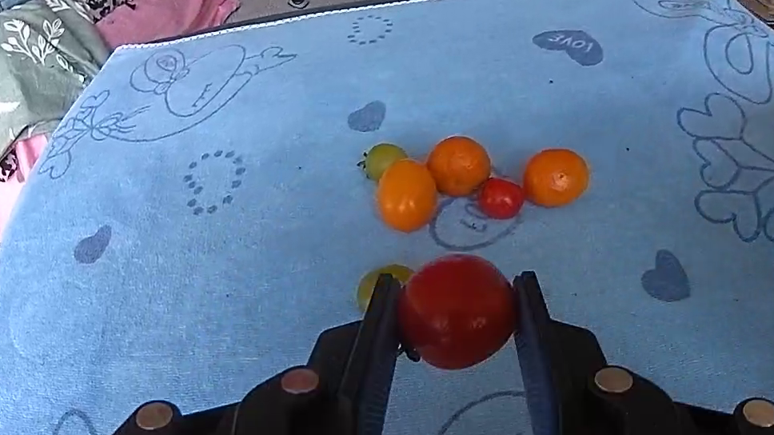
Operator: Before I do anything, I need to know how wide the orange near x=459, y=165 is.
A: 1.8 cm
B: 7.2 cm
C: 14.5 cm
D: 3.6 cm
Robot: D
Operator: At what distance from the camera does the green tomato near x=383, y=155 appear?
A: 31.7 cm
B: 14.3 cm
C: 21.3 cm
Robot: A
